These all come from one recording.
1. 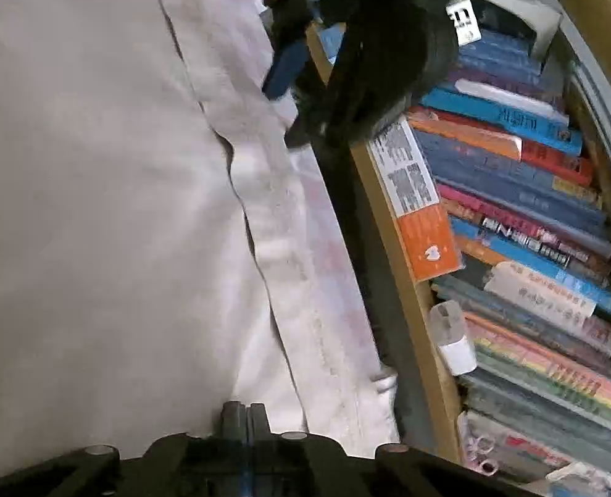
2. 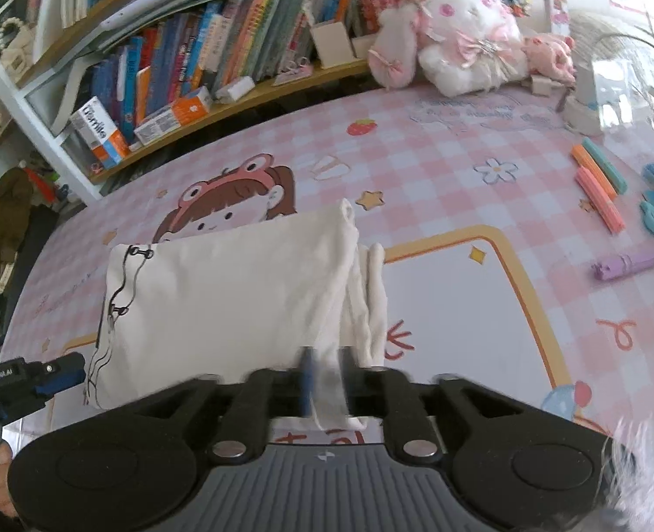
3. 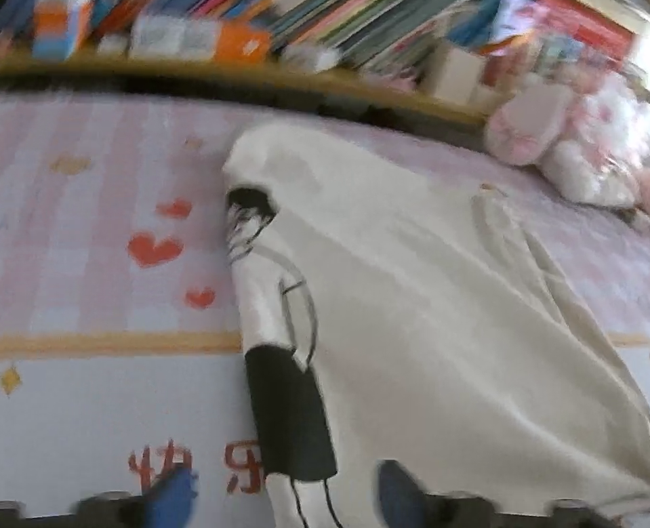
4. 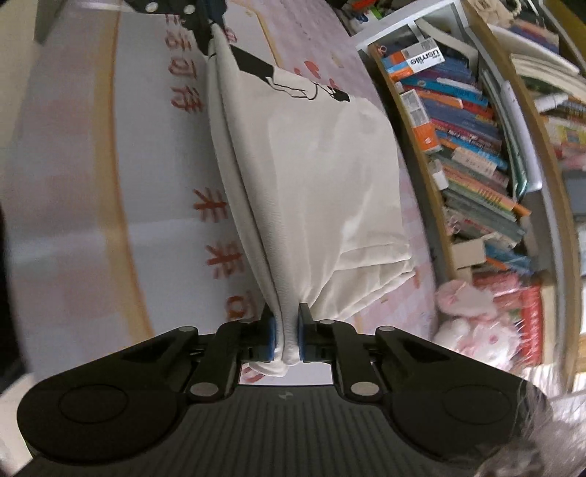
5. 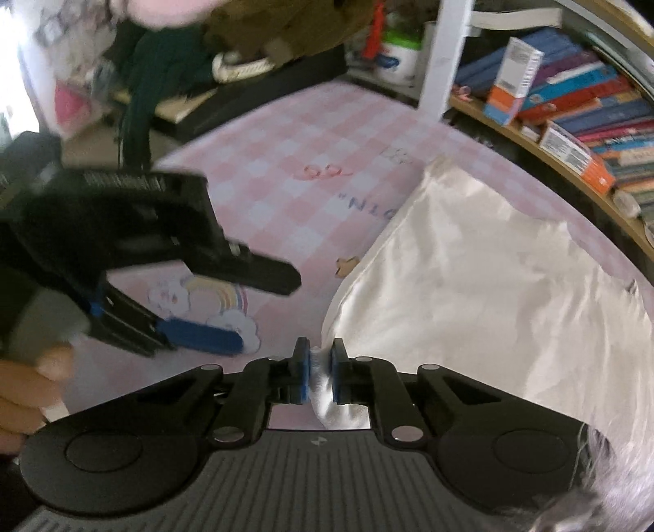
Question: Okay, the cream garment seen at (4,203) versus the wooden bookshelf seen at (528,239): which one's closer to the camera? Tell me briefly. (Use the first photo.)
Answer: The closer one is the cream garment.

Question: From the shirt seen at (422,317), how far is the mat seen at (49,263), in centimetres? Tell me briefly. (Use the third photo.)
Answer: Roughly 22.0 centimeters in a straight line.

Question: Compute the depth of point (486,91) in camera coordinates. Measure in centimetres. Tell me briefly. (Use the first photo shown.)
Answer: It's roughly 40.7 centimeters from the lens.

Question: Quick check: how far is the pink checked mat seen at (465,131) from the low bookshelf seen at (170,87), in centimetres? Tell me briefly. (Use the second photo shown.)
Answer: 49.9 centimeters or so.

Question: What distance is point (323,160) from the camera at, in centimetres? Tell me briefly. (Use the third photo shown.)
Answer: Its depth is about 38.0 centimeters.

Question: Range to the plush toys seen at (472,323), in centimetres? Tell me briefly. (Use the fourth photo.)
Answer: Somewhere near 39.0 centimeters.

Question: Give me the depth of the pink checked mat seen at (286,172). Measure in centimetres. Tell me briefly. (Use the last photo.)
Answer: Around 30.5 centimeters.

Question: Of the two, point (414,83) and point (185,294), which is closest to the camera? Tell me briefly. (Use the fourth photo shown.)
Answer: The closer one is point (185,294).

